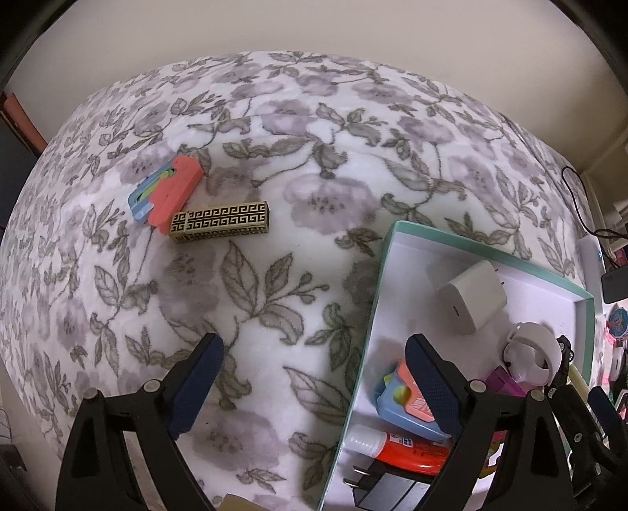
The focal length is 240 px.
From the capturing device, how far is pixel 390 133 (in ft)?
0.677

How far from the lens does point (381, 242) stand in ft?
0.575

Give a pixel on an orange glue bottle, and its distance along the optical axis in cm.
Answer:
(408, 452), 11.0 cm

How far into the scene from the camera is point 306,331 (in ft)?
0.518

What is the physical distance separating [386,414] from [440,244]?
0.122 m

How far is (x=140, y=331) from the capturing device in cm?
15.4

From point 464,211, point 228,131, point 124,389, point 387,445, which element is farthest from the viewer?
point 228,131

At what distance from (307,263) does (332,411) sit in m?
0.105

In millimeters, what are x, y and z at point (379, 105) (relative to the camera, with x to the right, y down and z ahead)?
(77, -190, 224)

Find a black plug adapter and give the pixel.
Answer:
(387, 489)

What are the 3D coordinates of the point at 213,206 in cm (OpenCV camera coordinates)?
(-8.3, -5.3, 18.5)

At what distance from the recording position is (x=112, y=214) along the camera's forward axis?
0.185 meters

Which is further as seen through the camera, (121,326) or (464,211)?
(464,211)

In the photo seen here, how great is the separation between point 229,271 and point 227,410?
10.1 cm

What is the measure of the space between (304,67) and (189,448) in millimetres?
445

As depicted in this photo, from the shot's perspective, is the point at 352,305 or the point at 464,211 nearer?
the point at 352,305

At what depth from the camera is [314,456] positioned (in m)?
0.132

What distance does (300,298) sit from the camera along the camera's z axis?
164 mm

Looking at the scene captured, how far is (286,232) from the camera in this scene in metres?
0.178
